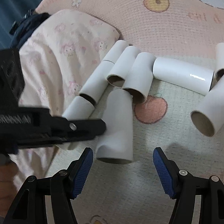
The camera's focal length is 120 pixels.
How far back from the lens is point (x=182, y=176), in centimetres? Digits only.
6.0
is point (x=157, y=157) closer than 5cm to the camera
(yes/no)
no
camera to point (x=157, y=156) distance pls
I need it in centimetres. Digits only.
9.5
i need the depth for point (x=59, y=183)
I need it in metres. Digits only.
0.058
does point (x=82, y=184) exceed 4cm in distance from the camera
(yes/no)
yes
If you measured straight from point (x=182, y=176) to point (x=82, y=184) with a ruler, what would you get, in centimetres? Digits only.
7.2
